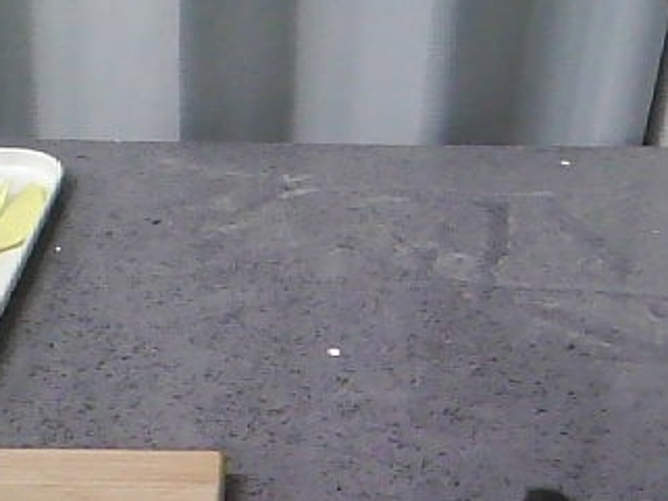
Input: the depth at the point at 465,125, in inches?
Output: Approx. 28.3 inches.
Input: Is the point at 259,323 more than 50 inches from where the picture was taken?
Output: No.
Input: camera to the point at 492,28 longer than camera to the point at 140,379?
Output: Yes.
